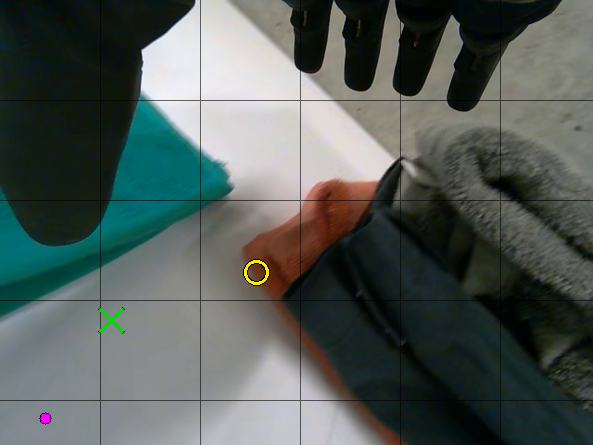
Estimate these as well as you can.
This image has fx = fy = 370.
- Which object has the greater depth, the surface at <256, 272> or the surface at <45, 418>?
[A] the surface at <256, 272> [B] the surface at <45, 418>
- A
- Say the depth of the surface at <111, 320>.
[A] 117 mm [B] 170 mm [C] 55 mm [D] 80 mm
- B
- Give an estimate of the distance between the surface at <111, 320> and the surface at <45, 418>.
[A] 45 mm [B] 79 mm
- A
